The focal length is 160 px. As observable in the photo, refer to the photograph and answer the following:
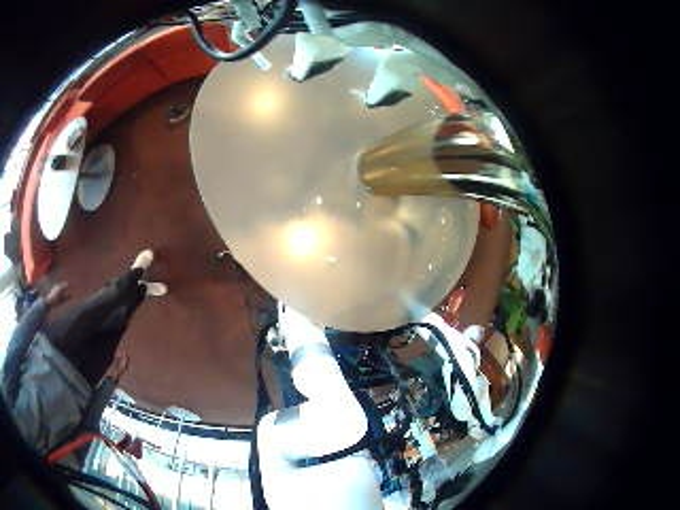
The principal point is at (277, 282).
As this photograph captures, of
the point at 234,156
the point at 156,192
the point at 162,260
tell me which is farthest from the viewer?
the point at 162,260

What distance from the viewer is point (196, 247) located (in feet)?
3.419

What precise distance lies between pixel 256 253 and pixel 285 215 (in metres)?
0.084

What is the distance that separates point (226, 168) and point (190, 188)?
3.098 feet

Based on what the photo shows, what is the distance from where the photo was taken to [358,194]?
24.7 cm

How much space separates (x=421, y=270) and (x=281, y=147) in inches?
16.97

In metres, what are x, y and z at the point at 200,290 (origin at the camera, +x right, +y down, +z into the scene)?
(-0.583, 0.053, 1.163)

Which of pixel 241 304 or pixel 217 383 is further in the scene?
pixel 217 383

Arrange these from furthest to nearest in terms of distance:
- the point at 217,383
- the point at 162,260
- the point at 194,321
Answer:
the point at 217,383, the point at 194,321, the point at 162,260

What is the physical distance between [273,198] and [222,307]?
1127mm

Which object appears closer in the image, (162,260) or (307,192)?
(307,192)

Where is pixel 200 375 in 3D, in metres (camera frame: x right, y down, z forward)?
(-0.845, 1.036, 1.532)

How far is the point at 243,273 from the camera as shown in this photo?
44.99 inches

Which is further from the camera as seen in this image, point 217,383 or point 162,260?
point 217,383

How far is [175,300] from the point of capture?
117.6 centimetres

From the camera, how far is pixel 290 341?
1.137 feet

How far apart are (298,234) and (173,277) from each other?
1183 millimetres

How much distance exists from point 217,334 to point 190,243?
2.649 feet

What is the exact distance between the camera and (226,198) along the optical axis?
238mm

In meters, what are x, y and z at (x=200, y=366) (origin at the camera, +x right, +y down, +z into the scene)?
(-0.799, 0.889, 1.476)

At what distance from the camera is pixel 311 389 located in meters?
0.230

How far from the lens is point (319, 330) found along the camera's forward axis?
35.3cm

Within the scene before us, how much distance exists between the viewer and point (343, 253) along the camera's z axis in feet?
0.955
